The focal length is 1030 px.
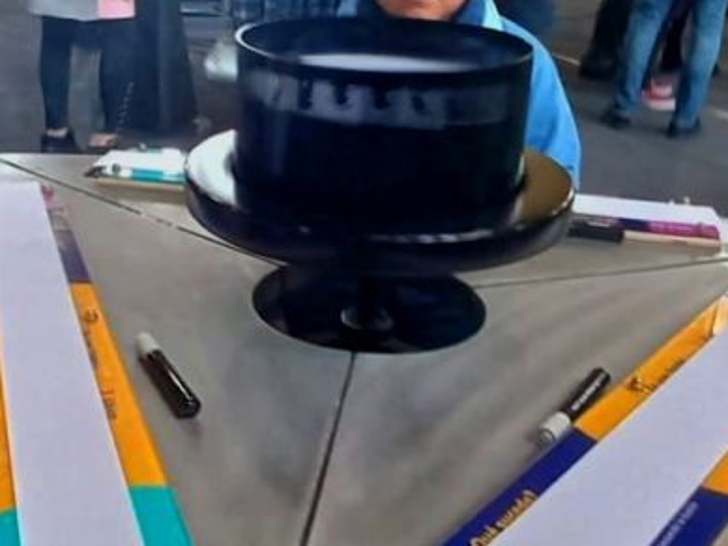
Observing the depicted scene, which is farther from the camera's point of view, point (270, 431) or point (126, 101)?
point (126, 101)

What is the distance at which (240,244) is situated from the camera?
785mm

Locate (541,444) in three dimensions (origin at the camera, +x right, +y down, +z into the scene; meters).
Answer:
(0.13, 0.12, 0.78)

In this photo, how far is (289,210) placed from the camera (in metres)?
0.76

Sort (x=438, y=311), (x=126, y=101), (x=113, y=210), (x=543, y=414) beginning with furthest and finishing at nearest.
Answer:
(x=126, y=101), (x=113, y=210), (x=438, y=311), (x=543, y=414)

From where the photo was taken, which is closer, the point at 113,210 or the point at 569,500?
the point at 569,500

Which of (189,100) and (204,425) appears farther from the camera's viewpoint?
(189,100)

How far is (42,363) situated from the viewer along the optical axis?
32.6 inches

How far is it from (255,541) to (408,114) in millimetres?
298

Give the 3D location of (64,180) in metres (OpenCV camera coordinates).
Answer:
(-0.38, -0.12, 1.27)

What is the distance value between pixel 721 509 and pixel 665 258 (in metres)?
0.45

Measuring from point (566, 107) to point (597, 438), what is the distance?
748 mm

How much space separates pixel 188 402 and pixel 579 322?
39 cm

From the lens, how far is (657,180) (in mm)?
3384

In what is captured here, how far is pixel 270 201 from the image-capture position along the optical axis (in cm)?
77

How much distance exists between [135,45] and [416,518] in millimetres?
2965

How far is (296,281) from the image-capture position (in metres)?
1.02

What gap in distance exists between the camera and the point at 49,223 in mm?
1108

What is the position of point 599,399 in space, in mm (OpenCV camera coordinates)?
(184, 98, 844)

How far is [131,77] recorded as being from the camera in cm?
343

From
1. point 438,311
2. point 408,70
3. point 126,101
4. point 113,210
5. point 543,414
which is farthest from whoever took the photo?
point 126,101

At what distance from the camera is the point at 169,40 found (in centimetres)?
343

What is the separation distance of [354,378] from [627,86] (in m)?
3.30
